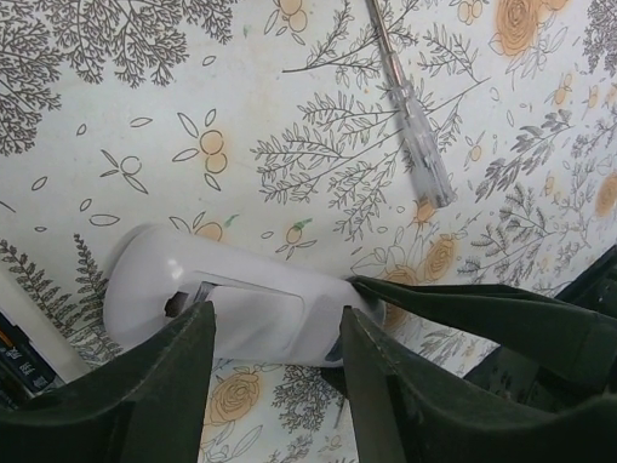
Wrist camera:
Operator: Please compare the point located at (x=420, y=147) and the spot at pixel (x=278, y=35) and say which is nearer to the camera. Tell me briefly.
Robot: The spot at pixel (x=278, y=35), it seems.
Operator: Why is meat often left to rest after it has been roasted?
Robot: Resting allows the juices to redistribute, so that the meat stays moist when it is carved.
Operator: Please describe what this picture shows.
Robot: Two dark gripper fingers are positioned over a rounded white object with a dark strap, which lies on a patterned surface near a tool with a clear handle and a metal shaft.
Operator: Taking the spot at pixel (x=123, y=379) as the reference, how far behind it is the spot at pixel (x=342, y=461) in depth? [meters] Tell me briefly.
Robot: 0.204 m.
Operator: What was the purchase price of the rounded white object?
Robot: The photo cannot show that.
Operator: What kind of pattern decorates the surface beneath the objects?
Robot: Flowers, leaves and sprigs
